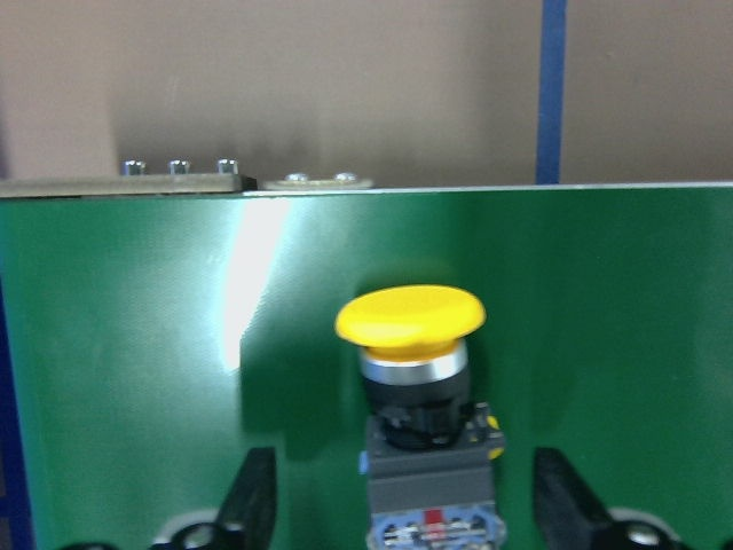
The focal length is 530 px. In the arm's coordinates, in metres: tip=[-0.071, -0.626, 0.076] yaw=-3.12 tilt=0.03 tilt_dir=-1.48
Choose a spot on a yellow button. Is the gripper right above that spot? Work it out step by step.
Yellow button: pixel (416, 321)
Going straight down, the gripper lands at: (410, 467)
Gap right in the picture ≈ 0.001 m
Gap up in the picture ≈ 0.046 m
Picture right, in the arm's axes = (cos(yaw), sin(yaw)) = (cos(-3.12), sin(-3.12)) = (-1.000, -0.022)
Picture up, in the arm's axes = (-sin(yaw), cos(yaw)) = (0.022, -1.000)
Move = gap right × picture right + gap up × picture up = 0.001 × (-1.000, -0.022) + 0.046 × (0.022, -1.000) = (0.000, -0.046) m
Goal = tip + move = (-0.071, -0.626) + (0.000, -0.046) = (-0.071, -0.672) m
Length of the move = √(0.000² + (-0.046)²) = 0.046 m
Lined up (within 0.02 m)? 0.046 ≥ 0.02, so no
